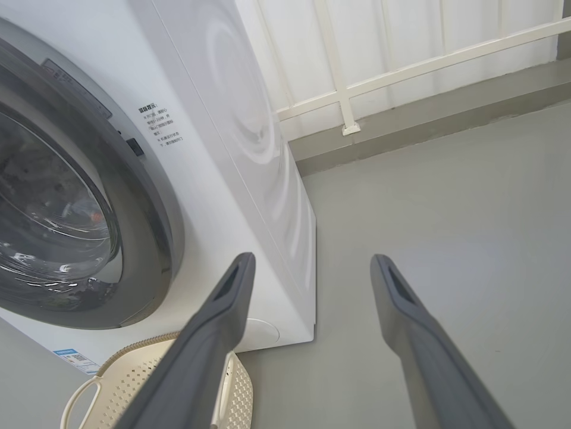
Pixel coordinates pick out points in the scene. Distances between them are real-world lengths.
Between point <96, 45> and point <397, 81>, the distance is 1.023 metres.
The distance of point <286, 287> from point <278, 274> is about 0.032 metres.
Point <96, 45> lies at roughly 0.290 metres from the camera.
From the viewpoint of this photo, point <373, 124> is 1.137 metres away.
Along the camera's viewing axis, point <286, 287> is 0.474 metres out.
The range from the camera to point <278, 274> is 0.457 metres.
The depth offset of point <336, 252> relative to point <84, 95> is 0.440 metres.
